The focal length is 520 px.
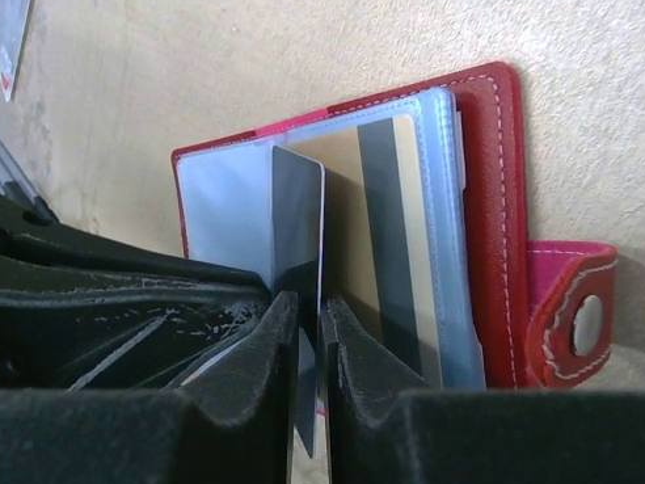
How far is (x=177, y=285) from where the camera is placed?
16.1cm

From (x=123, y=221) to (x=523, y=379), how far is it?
25.1 centimetres

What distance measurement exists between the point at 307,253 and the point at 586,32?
87mm

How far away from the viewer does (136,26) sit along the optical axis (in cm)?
25.2

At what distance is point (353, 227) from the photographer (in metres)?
0.147

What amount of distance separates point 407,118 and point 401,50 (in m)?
0.023

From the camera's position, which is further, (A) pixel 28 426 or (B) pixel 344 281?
(B) pixel 344 281

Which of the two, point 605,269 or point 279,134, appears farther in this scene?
point 279,134

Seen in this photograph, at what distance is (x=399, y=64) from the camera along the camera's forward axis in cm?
13.9

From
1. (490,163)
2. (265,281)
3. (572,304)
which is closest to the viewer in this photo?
(572,304)

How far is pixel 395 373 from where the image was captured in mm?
87

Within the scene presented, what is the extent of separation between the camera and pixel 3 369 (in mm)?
143

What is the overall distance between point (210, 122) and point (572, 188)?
0.491ft

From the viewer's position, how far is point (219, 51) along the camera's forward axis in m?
0.202

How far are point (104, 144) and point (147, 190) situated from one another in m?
0.063

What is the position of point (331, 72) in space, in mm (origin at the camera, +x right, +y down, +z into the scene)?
(3, -52, 159)

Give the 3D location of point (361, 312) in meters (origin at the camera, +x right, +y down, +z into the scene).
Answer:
(0.011, 0.021, 0.151)

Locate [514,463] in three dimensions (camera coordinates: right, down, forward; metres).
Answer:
(0.012, 0.014, 0.032)

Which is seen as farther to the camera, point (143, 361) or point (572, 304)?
point (143, 361)

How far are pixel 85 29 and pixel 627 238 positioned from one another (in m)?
0.312

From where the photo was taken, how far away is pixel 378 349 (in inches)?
3.87

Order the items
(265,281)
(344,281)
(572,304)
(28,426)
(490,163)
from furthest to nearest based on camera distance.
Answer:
(265,281)
(344,281)
(490,163)
(572,304)
(28,426)

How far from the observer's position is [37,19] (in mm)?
371
